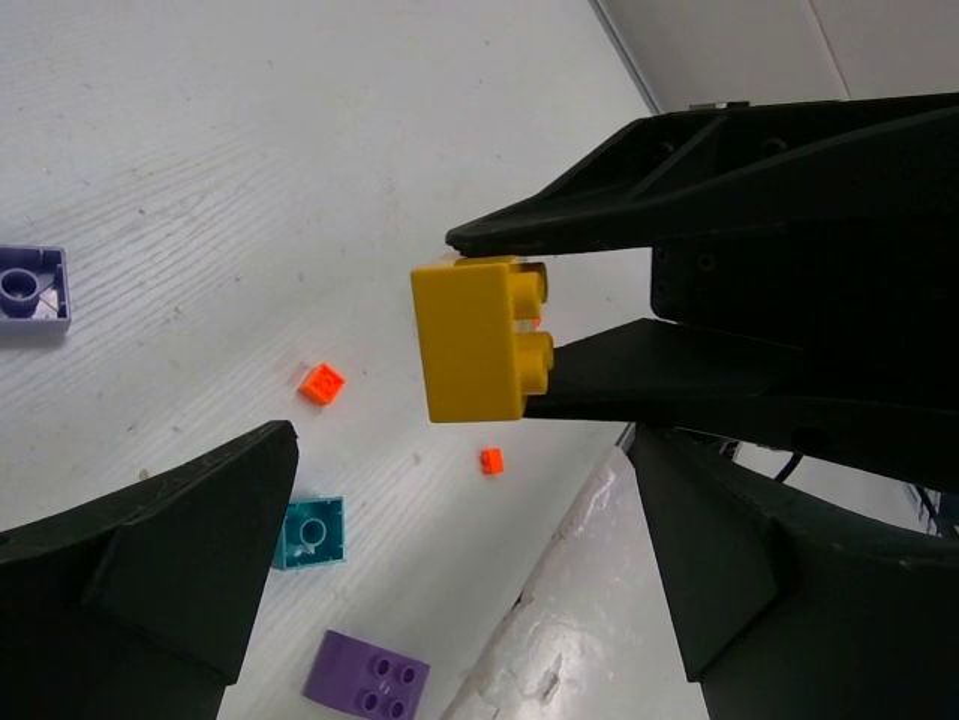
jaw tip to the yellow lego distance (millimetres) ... 34
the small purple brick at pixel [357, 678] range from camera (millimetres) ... 288
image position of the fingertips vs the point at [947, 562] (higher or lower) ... higher
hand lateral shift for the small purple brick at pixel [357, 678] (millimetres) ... 57 to the left
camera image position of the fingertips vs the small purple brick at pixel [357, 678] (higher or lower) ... higher
